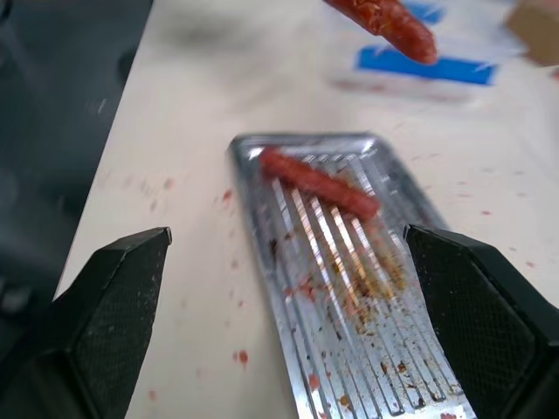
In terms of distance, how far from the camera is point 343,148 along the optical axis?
0.982ft

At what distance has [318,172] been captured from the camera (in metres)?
0.26

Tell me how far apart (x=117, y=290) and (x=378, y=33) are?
0.889 ft

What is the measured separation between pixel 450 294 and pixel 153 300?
7.3cm

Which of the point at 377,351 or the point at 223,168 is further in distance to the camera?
the point at 223,168

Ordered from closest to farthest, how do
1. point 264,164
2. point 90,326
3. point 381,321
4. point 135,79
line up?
1. point 90,326
2. point 381,321
3. point 264,164
4. point 135,79

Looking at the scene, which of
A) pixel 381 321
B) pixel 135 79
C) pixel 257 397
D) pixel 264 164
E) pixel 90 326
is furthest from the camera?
pixel 135 79

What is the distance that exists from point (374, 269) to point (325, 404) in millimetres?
93

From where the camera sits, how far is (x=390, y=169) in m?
0.29

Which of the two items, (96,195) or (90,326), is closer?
(90,326)

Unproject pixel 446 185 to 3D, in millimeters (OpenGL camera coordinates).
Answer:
(149, 20, -297)

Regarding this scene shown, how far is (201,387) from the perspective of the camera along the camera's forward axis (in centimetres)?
16.7

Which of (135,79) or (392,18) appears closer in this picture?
(392,18)

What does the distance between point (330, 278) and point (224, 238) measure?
0.07 meters

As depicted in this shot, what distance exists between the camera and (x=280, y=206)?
0.25 meters

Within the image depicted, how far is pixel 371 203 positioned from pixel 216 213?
0.364 feet

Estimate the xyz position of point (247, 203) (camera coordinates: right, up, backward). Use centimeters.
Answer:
(-1.9, 0.3, -24.1)

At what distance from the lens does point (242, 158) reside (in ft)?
0.88

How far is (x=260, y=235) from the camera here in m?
0.23

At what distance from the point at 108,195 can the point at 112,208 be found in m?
0.01

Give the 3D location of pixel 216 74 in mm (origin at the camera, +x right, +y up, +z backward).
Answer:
(-60, 137, -349)

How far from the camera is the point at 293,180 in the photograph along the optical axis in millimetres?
256

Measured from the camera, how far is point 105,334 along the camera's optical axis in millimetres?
62
